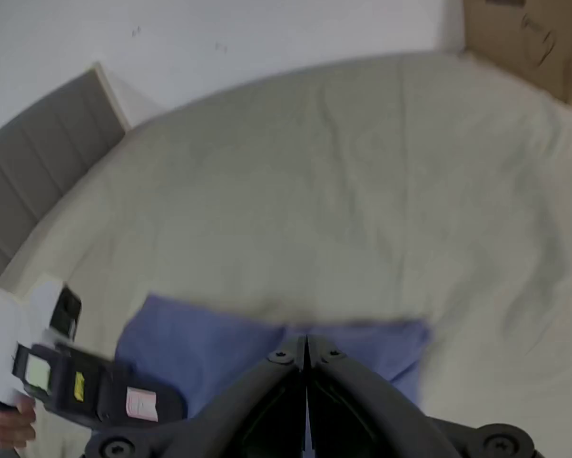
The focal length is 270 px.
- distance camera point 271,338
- 0.198 meters
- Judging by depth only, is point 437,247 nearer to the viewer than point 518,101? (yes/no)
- yes
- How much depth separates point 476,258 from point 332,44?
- 0.627 meters
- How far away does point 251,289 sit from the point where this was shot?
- 0.245 meters
